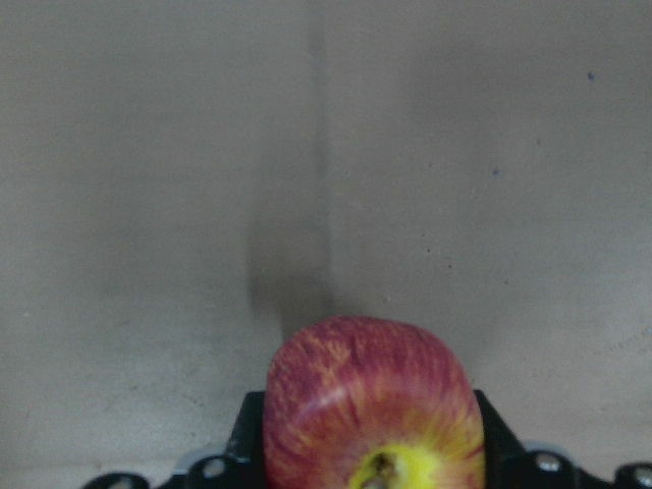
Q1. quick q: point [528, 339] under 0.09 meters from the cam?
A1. No.

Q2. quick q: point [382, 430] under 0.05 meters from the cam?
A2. No.

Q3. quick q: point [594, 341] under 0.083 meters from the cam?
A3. No.

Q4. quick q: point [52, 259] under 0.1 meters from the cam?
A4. No.

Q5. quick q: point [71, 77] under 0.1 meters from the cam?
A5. No.

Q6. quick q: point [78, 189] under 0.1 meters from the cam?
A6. No.

